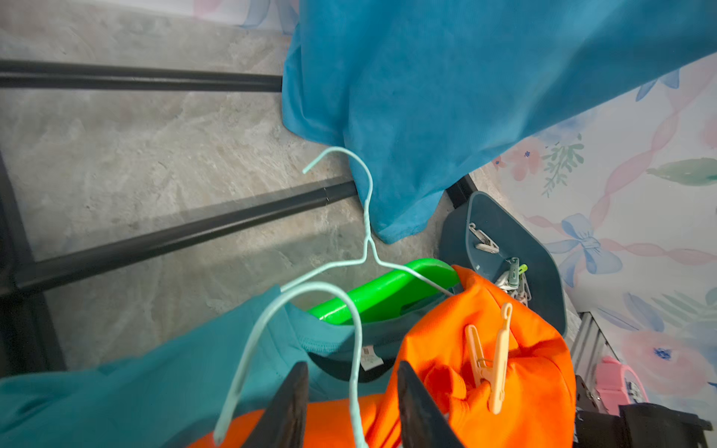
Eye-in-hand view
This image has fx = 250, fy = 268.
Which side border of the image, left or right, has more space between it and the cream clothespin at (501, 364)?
left
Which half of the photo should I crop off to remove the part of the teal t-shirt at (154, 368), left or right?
left
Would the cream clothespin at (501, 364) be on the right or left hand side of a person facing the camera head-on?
left
